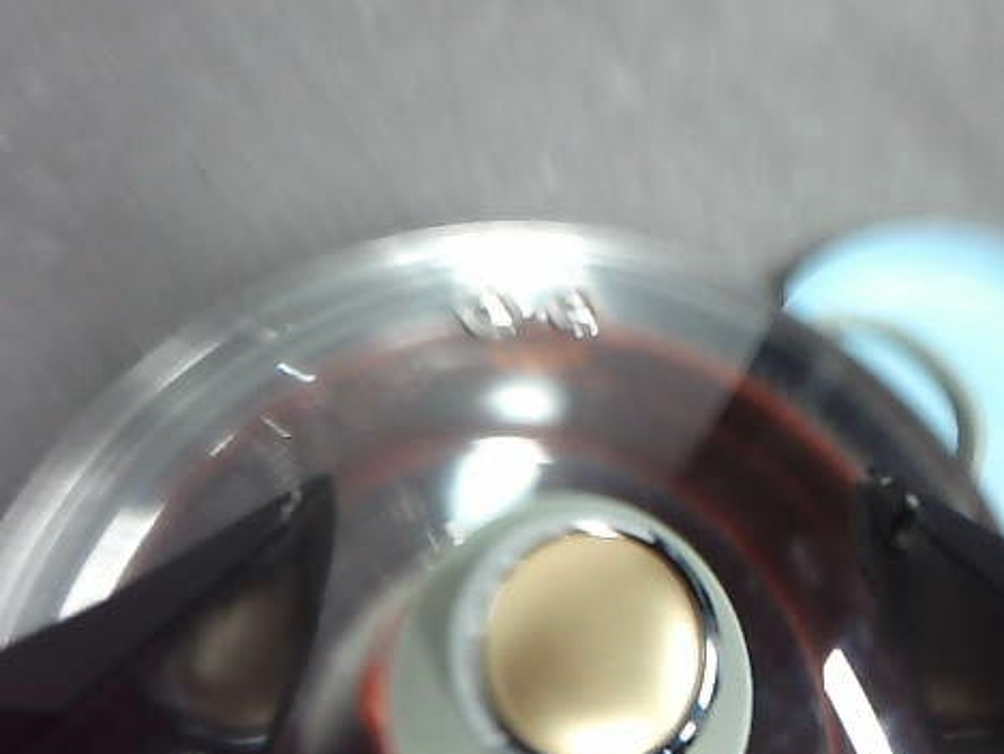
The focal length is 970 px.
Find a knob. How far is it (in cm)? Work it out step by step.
Location: (594, 652)
Edge pixels: (488, 611), (698, 690)
Span in pixels = sqrt((698 - 488)^2 + (690 - 611)^2) = 224 px
Physical span: about 3.7 cm
Depth = focal length * physical span / span in pixels = 970 * 3.7 / 224 = 16.0 cm
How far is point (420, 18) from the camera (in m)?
0.487
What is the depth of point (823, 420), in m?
0.263
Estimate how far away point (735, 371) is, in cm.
26.9
